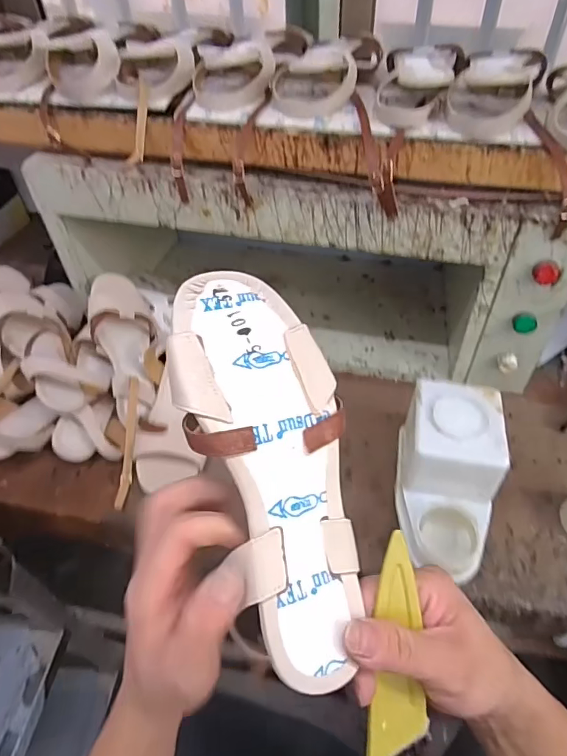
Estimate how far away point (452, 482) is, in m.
0.481
